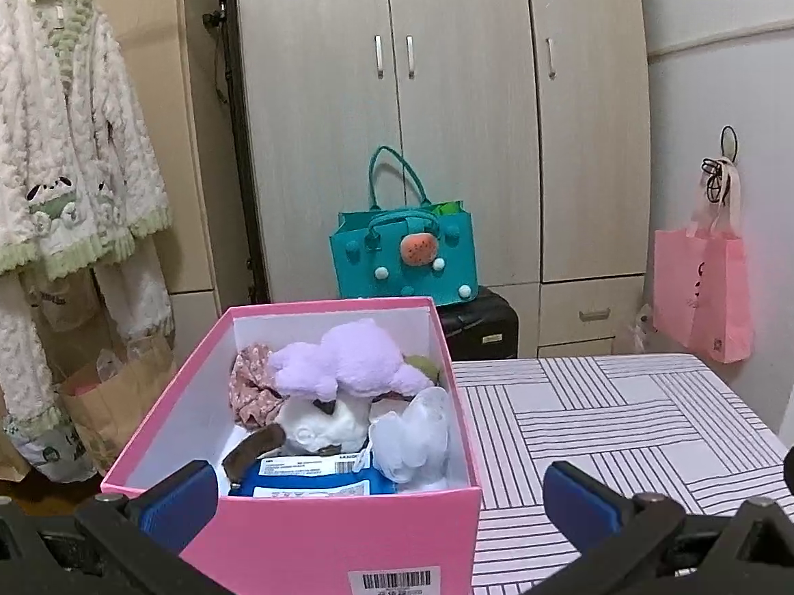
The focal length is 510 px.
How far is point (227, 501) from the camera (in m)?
0.233
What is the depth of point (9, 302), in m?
0.782
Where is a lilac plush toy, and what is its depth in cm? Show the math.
Pixel: (355, 358)
Edges: (270, 365), (402, 356)
Size in the image = sqrt((402 - 270)**2 + (365 - 356)**2) = 132 px
Real size ~ 10.3 cm
Depth = focal length * real size / size in the image = 510 * 10.3 / 132 = 39.8 cm
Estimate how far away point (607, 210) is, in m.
1.231
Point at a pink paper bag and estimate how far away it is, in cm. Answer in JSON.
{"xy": [701, 274], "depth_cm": 95.5}
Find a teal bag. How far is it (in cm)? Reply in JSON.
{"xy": [397, 253], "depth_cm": 103.5}
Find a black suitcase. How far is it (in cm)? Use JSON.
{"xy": [480, 330], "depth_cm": 108.7}
